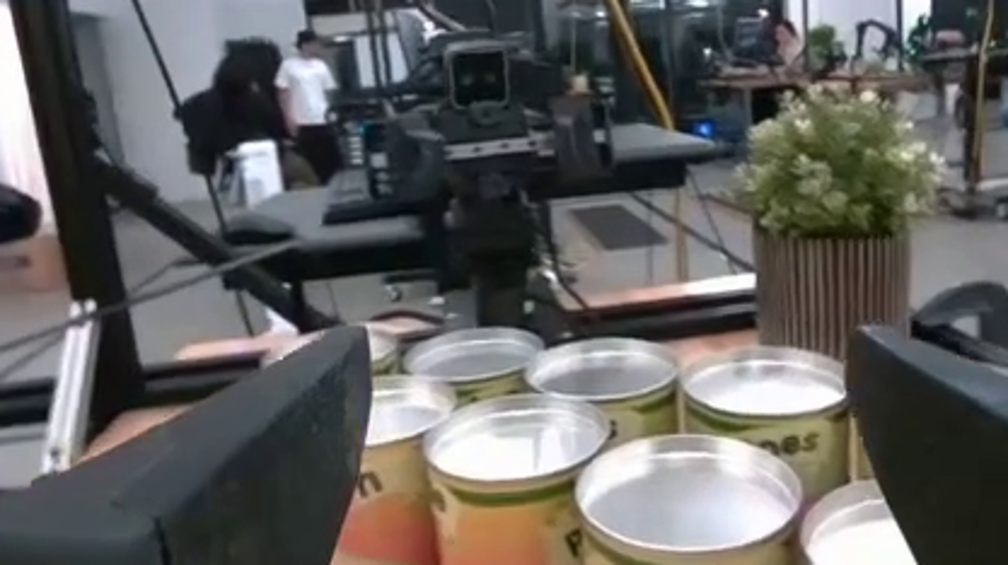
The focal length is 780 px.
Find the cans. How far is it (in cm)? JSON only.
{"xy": [603, 481], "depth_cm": 25.0}
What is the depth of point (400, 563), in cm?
29.9
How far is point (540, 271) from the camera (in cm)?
79.1
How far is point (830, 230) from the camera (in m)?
0.62
